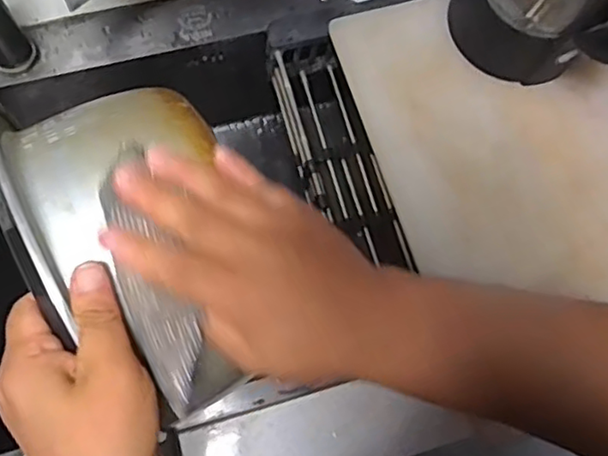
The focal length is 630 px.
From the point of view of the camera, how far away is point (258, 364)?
0.308 meters

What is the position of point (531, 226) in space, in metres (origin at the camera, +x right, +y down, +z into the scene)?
(0.219, -0.004, 0.625)

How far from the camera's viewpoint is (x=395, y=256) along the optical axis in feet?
2.294

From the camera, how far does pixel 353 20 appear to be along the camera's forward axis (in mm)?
670

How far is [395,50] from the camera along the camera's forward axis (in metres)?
0.669

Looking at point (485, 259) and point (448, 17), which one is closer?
point (485, 259)

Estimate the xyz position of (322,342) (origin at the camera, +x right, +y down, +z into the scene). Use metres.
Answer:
(0.008, 0.054, 0.310)

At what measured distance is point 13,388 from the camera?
269 millimetres

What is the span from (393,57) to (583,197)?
23.8 cm

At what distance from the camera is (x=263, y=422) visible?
0.568m

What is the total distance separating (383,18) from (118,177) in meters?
0.458

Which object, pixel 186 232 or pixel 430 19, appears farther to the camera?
pixel 430 19

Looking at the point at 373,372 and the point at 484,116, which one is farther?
the point at 484,116

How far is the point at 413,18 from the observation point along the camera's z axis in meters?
0.677

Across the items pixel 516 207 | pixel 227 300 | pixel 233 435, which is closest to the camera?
pixel 227 300

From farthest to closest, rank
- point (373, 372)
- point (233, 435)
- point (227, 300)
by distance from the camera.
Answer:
point (233, 435), point (373, 372), point (227, 300)

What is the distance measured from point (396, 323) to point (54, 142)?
0.209m

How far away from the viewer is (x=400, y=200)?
0.633m

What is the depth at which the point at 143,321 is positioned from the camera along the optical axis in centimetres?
30.0

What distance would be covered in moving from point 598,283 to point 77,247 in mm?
496

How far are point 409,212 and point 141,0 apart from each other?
1.224ft

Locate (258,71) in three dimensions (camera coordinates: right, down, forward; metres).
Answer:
(-0.054, -0.184, 0.717)

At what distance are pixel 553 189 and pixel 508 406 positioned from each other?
0.368 metres
